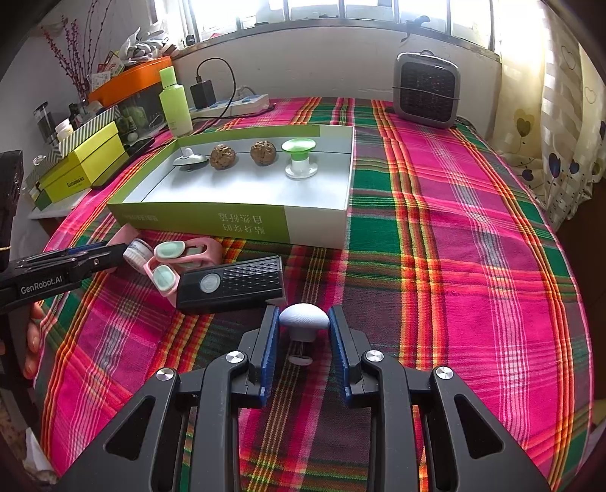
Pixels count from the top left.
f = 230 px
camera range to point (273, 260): 13 centimetres.
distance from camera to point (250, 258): 16 centimetres.
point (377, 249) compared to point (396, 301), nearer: Point (396, 301).
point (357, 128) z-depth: 30 centimetres.
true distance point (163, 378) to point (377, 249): 15 centimetres.
